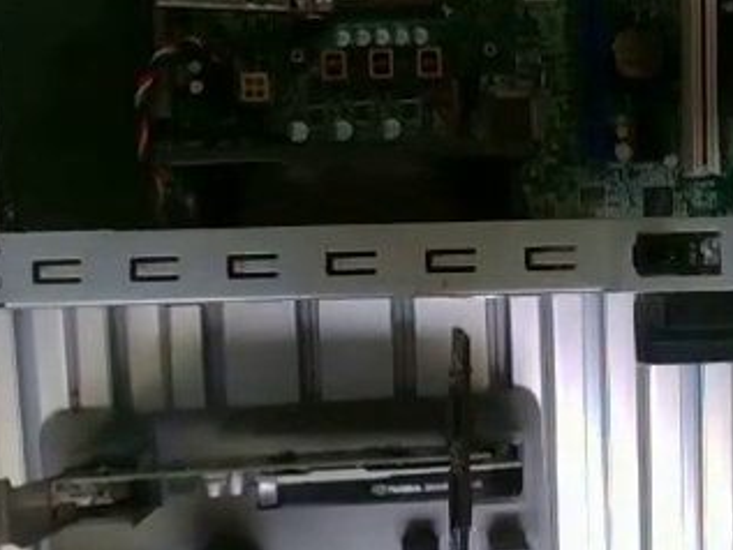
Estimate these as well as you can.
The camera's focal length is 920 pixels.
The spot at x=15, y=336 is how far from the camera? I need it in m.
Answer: Approximately 0.378 meters.
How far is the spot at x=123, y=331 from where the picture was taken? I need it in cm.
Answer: The spot at x=123, y=331 sits about 37.7 centimeters away.
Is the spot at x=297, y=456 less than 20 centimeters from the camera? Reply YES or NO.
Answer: NO.
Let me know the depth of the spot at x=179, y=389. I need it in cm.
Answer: Close to 37.7 centimeters.
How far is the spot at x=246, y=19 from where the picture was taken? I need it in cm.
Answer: It's roughly 36.1 centimeters from the lens.
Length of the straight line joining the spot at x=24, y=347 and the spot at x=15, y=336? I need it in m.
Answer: My estimate is 0.006 meters.
